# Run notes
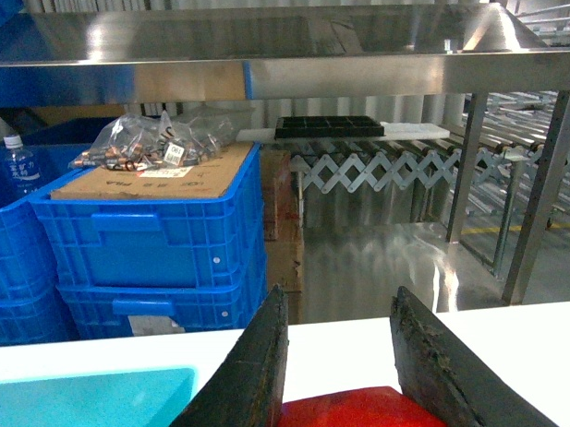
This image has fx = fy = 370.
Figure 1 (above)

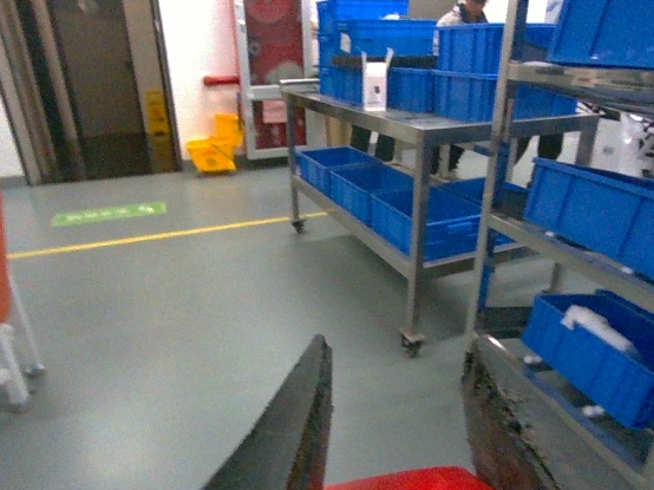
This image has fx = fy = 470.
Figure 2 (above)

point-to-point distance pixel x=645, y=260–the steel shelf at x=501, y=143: 19 inches
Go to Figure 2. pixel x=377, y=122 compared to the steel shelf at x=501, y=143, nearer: The steel shelf at x=501, y=143
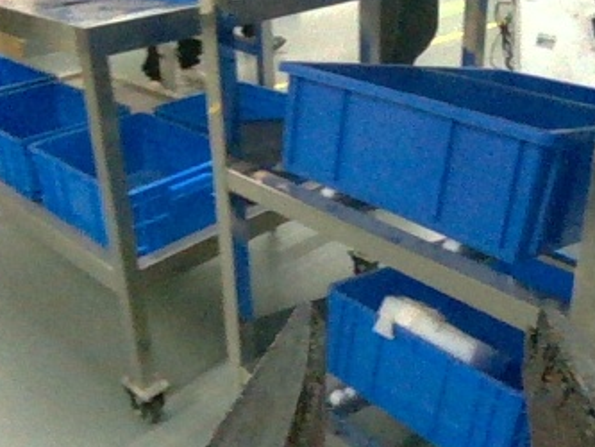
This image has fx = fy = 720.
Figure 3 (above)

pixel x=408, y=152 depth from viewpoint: 38 inches
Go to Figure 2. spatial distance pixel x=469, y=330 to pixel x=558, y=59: 34 inches
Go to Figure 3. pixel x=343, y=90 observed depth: 41 inches
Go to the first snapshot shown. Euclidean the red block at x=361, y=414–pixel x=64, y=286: 27 inches
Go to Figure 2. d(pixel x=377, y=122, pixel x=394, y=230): 17 inches
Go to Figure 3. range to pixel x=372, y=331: 49 inches
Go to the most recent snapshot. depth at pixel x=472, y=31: 61 inches
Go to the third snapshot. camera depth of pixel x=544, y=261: 39 inches
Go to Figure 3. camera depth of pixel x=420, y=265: 36 inches
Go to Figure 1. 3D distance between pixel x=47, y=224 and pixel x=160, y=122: 12 inches
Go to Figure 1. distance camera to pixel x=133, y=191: 24 inches
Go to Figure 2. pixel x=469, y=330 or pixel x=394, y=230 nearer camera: Pixel x=469, y=330
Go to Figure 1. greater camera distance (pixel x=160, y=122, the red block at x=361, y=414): Pixel x=160, y=122
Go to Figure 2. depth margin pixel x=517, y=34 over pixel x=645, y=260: 9 inches
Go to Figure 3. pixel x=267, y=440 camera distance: 3 inches
